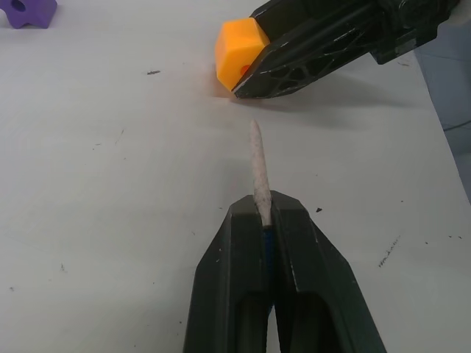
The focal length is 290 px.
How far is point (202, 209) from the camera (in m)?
0.121
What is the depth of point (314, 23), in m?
0.131
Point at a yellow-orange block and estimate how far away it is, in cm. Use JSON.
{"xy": [243, 40], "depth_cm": 14.4}
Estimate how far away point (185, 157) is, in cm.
13.7
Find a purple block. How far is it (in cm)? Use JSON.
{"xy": [37, 12], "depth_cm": 17.9}
